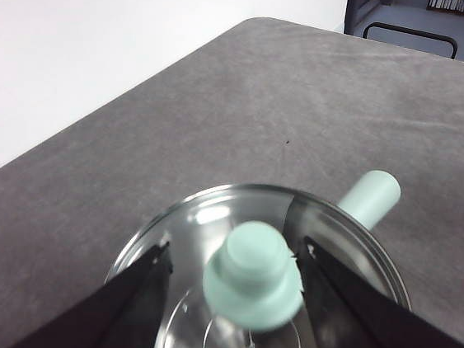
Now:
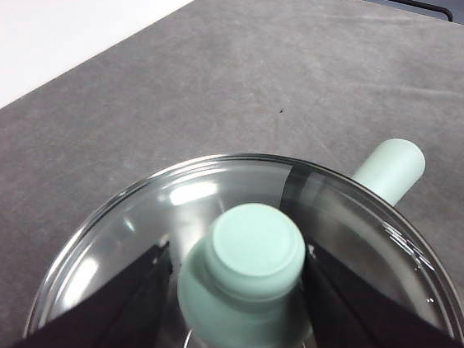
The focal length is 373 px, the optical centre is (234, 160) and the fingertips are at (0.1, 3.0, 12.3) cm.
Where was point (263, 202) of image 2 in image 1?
[262, 220]
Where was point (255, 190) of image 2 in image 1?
[262, 213]
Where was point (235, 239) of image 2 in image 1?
[241, 246]
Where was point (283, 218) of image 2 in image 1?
[274, 232]
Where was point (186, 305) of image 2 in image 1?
[211, 293]
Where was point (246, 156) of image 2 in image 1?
[254, 185]
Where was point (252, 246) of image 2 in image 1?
[252, 250]
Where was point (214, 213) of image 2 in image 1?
[229, 230]
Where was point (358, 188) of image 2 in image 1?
[341, 214]
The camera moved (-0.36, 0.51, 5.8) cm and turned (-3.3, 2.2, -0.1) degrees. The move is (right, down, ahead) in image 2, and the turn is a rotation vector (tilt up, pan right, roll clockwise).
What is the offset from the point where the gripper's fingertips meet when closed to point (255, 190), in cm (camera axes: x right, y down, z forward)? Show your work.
In image 1: (262, 213)
Lens distortion: small, but the parallax is too slight for a reliable depth
Estimated depth ≈ 20.2 cm
Right of the camera = (x - centre x) * depth / focal length = (255 - 234) * 20.2 / 373 = 1.1 cm
Down from the camera = (y - centre y) * depth / focal length = (190 - 160) * 20.2 / 373 = 1.6 cm
From the fingertips = (right, down, depth) - fingertips = (1.1, 1.6, 20.2) - (0.1, 3.0, 12.3) = (1.0, -1.4, 7.9) cm
Between the fingers? no
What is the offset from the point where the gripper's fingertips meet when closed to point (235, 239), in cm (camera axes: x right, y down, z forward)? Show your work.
In image 1: (241, 246)
Lens distortion: small, but the parallax is too slight for a reliable depth
Estimated depth ≈ 11.1 cm
Right of the camera = (x - centre x) * depth / focal length = (235 - 234) * 11.1 / 373 = 0.0 cm
Down from the camera = (y - centre y) * depth / focal length = (239 - 160) * 11.1 / 373 = 2.4 cm
From the fingertips = (right, down, depth) - fingertips = (0.0, 2.4, 11.1) - (0.1, 3.0, 12.3) = (-0.1, -0.6, -1.2) cm
Between the fingers? yes
